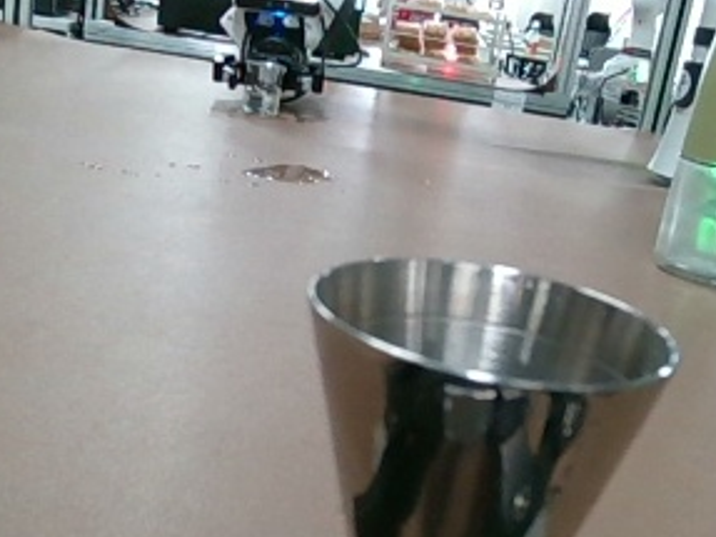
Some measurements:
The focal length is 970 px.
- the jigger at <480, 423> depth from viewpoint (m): 0.112
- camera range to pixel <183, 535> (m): 0.275
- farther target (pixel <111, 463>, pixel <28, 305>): pixel <28, 305>
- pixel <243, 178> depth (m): 0.789
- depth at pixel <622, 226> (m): 0.860
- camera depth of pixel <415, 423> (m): 0.114
